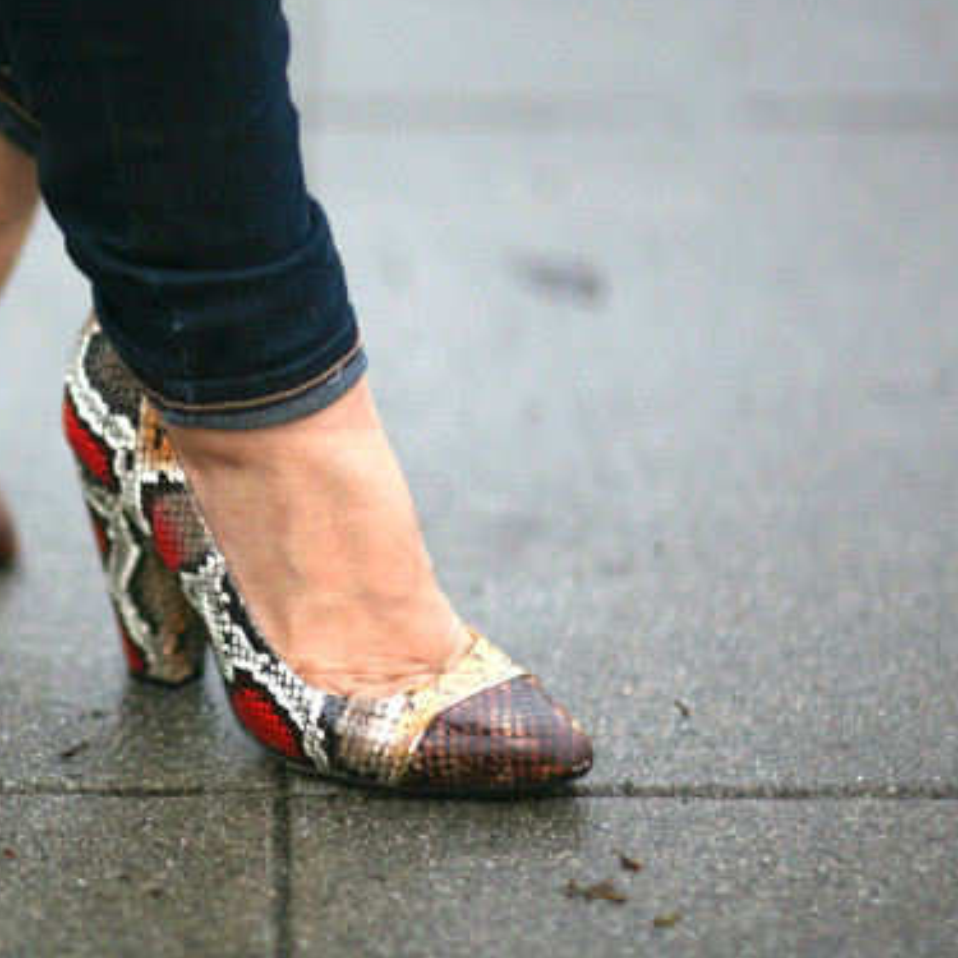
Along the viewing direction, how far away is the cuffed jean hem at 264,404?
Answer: 106.6 centimetres
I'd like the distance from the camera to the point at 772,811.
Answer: 110.9 centimetres
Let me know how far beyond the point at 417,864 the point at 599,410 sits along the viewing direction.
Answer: 39.0 centimetres
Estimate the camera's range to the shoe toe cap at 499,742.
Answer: 109.8 centimetres
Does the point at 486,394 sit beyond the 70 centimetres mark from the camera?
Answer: yep
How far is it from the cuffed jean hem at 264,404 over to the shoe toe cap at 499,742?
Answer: 17.3 centimetres
